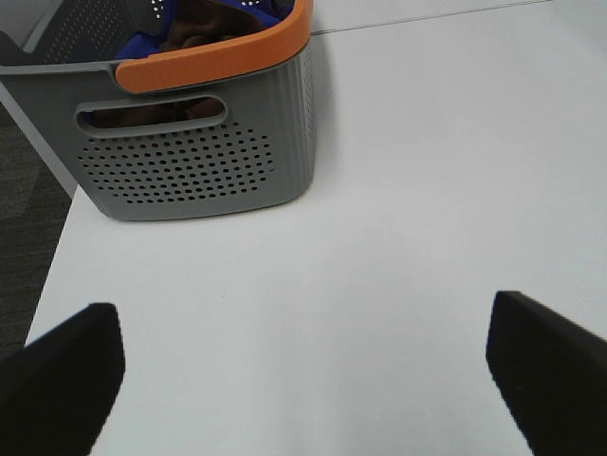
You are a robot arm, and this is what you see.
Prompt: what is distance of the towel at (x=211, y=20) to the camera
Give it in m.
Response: 0.536

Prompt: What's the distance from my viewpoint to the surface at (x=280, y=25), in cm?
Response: 33.7

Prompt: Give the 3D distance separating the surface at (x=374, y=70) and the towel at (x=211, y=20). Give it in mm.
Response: 221

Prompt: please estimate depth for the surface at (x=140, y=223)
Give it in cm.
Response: 49.1

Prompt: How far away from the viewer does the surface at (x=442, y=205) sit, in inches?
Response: 18.2

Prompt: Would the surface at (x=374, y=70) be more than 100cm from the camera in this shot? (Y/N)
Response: N.

